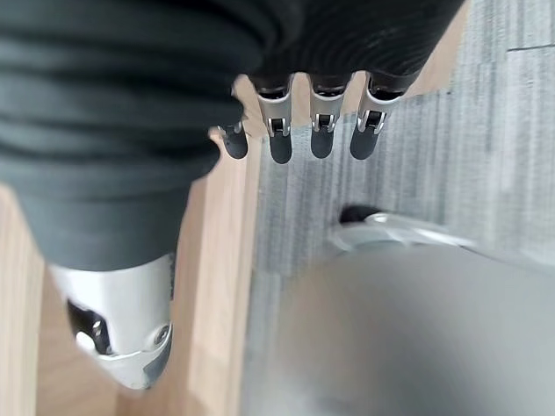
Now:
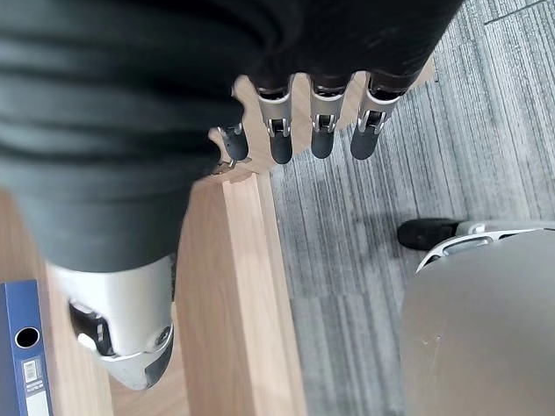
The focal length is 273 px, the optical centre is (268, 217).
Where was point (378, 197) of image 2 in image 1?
[363, 192]
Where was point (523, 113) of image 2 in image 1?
[517, 147]
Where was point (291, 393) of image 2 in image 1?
[231, 359]
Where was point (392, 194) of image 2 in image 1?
[378, 192]
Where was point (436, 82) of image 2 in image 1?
[448, 93]
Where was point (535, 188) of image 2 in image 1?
[506, 219]
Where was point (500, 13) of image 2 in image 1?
[525, 44]
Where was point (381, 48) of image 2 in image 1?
on the gripper
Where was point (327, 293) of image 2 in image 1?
[291, 273]
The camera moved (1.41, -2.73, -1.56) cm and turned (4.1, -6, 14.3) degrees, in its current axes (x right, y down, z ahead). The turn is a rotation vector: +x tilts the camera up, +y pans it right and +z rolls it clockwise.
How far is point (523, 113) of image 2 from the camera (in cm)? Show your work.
In image 1: (517, 147)
Lens distortion: small
With the camera's turn undone = (517, 147) rotated by (-4.1, 6, -14.3) degrees = (541, 94)
Parallax in y = 94 - 113 = -19 px
Pixels from centre = 94 - 217 = -123 px
Depth = (focal length * move down - pixels from centre * move ahead) / parallax = (273 * (-2.73) - (-123) * (-1.56)) / (-19) = (-745.29 - 191.88) / (-19) = -937.17 / (-19) = 49.3 cm
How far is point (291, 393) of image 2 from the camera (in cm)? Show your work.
In image 1: (231, 359)
Lens distortion: small
With the camera's turn undone = (231, 359) rotated by (-4.1, 6, -14.3) degrees = (299, 386)
Parallax in x = 299 - 291 = 8 px, too small to triangulate
Depth by eye: about 63.1 cm
